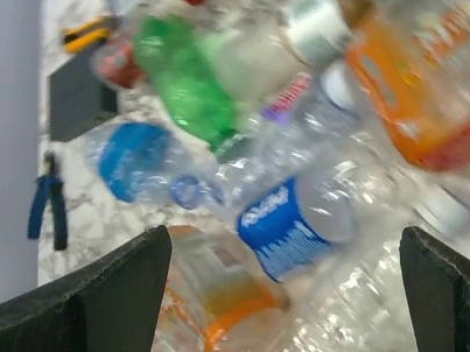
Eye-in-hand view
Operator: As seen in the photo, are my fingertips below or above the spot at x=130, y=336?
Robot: above
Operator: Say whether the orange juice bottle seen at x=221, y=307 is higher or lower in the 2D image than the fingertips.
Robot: lower
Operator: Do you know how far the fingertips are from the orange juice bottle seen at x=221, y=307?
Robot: 8.0 inches
